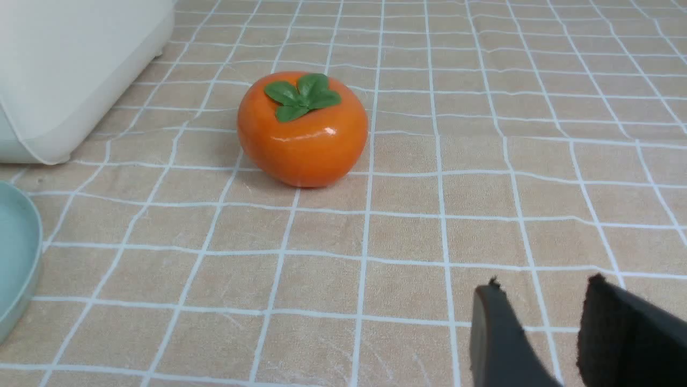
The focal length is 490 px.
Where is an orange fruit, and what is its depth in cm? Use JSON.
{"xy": [301, 121], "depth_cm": 29.6}
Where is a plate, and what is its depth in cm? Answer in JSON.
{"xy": [20, 216], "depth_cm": 30.0}
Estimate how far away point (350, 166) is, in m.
0.317
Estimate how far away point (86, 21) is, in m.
0.334
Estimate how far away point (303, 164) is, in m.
0.299
